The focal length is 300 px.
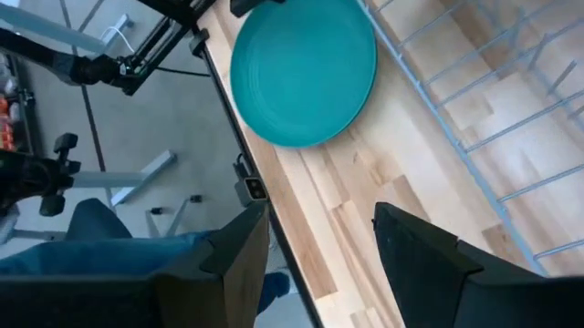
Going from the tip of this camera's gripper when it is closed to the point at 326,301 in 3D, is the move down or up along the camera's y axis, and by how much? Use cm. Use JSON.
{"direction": "down", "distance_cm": 19.8}

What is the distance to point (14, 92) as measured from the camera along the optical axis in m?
2.747

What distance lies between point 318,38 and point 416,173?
0.267 meters

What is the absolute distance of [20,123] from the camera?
2.653 metres

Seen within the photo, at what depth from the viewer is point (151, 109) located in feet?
6.395

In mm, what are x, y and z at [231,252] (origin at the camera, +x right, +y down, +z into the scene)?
(-15, 20, 67)

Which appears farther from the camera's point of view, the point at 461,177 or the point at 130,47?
the point at 130,47

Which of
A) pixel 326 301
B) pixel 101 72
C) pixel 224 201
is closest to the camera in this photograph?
pixel 326 301

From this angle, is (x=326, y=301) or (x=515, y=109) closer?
(x=515, y=109)

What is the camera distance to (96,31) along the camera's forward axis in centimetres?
249.8

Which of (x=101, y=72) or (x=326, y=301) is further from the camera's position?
(x=101, y=72)

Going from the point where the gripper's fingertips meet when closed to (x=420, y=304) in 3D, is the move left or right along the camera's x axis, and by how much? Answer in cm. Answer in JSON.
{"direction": "right", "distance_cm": 2.1}

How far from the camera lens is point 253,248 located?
7.9cm

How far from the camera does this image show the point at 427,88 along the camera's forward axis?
409mm

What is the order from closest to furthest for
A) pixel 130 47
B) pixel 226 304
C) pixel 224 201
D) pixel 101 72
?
pixel 226 304
pixel 101 72
pixel 224 201
pixel 130 47

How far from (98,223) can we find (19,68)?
2768 mm

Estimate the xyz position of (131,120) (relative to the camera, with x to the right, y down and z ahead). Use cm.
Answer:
(-114.8, -31.8, 205.4)

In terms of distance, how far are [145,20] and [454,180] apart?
245.6cm

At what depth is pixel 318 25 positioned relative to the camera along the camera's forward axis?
1.582 ft

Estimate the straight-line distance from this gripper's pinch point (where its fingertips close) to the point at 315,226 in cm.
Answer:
38.8

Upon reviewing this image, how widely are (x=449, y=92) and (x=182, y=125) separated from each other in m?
1.654

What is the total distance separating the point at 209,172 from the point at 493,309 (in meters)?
1.683

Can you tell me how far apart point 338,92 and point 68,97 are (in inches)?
111.59

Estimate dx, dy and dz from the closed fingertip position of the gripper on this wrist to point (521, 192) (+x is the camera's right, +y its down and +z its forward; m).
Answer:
(0.258, 0.013, 0.239)

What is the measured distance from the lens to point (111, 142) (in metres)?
2.165

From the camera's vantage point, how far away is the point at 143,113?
1987mm

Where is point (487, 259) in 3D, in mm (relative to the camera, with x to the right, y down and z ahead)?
(42, 21, 65)
